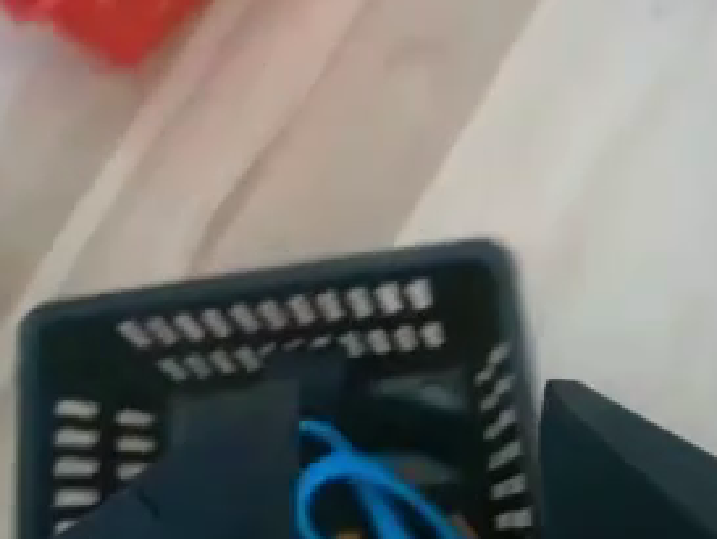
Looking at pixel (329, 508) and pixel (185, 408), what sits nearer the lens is pixel (329, 508).
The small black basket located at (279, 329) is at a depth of 20.5 centimeters.
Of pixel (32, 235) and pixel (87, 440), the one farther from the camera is pixel (32, 235).
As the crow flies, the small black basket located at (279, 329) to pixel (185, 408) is 4.9 centimeters.
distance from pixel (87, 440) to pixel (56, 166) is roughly 10.3 centimeters
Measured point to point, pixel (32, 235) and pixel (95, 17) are 7.1 centimeters apart.
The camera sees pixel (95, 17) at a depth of 23.7 centimeters.
